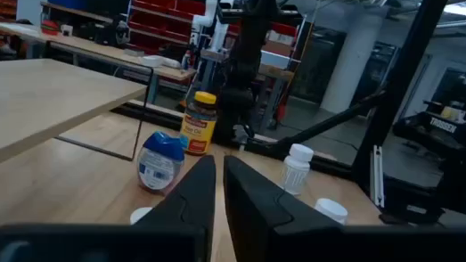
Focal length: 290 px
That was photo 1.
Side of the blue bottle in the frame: left.
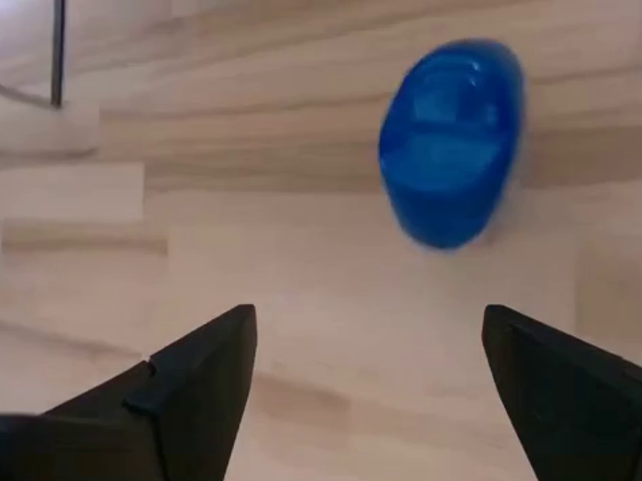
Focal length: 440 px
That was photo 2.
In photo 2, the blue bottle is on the right.
